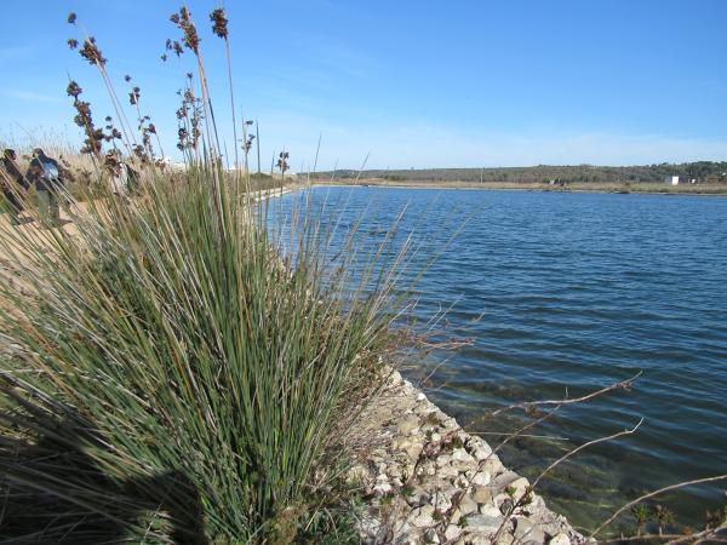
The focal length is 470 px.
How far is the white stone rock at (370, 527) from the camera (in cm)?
249.0
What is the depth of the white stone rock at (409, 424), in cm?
381.5
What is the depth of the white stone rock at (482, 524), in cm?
286.7
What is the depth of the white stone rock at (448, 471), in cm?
326.4
